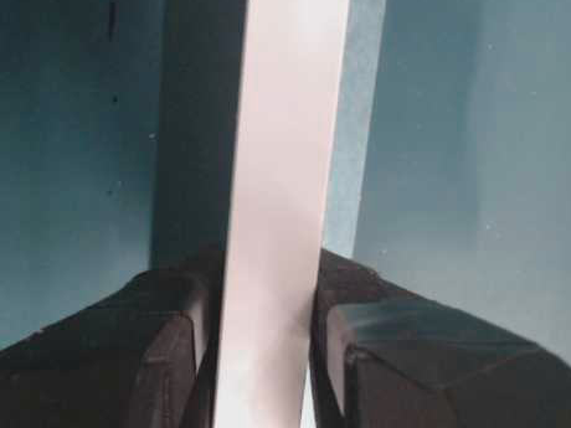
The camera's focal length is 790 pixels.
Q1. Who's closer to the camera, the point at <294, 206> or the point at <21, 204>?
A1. The point at <294, 206>.

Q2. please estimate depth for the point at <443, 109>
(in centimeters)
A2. 16.6 cm.

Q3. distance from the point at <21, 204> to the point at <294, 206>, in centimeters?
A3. 7.0 cm.

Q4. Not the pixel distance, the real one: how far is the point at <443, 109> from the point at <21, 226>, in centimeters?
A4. 9.2 cm.

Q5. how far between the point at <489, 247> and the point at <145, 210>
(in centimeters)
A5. 7.5 cm.

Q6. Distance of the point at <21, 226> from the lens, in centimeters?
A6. 16.5 cm.

